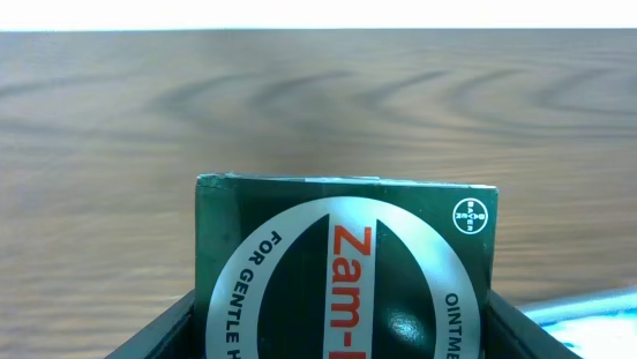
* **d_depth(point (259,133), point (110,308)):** 6.6 cm.
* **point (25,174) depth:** 33.5 cm.
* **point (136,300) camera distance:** 30.3 cm.
